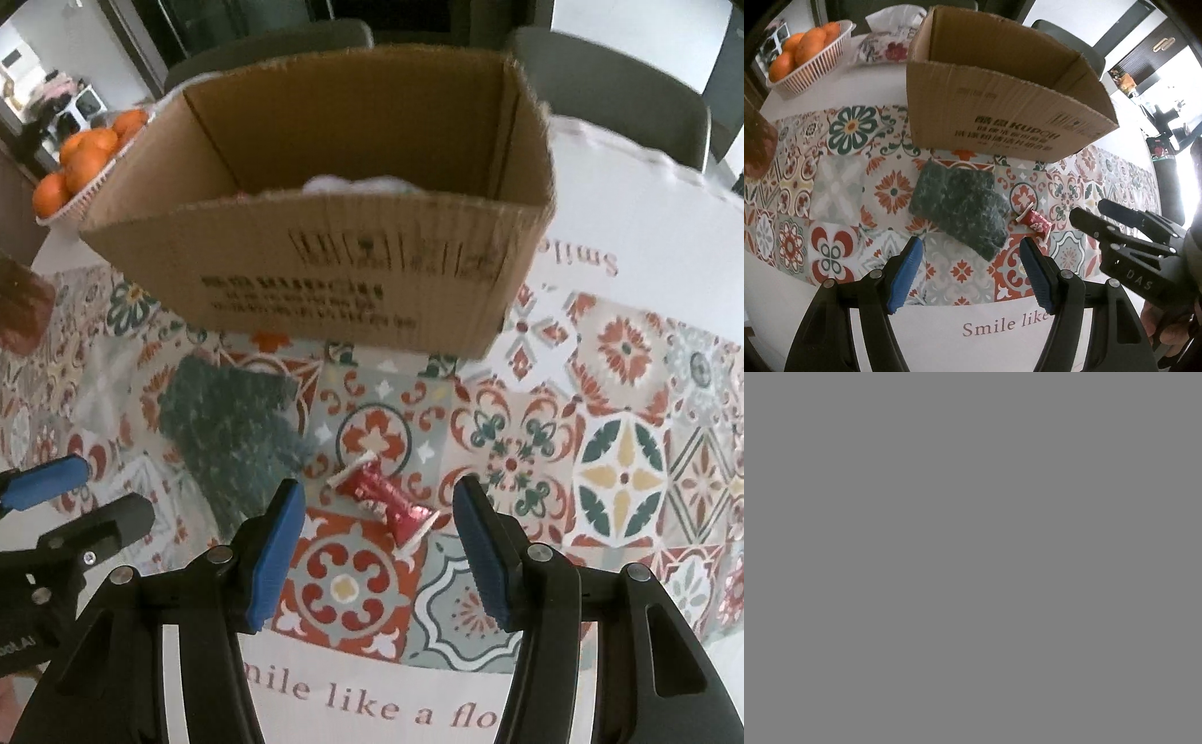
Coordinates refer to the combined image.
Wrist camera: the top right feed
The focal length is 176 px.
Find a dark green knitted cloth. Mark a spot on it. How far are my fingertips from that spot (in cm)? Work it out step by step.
Where the fingertips would meet: at (971, 240), depth ≈ 13.1 cm
Dark green knitted cloth: at (961, 203), depth ≈ 20.1 cm
Ahead = object depth - fingertip depth = 20.1 - 13.1 = 7.0 cm
Right of the fingertips ≈ -1.0 cm
Down from the fingertips ≈ -2.4 cm
Straight-line distance = √(ahead² + right² + down²) = √(7.0² + (-1.0)² + (-2.4)²) = 7.5 cm
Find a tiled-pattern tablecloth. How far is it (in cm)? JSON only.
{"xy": [835, 183], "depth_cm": 19.6}
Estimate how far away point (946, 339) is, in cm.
18.6
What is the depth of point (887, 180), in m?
0.216
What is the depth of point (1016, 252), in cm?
23.6
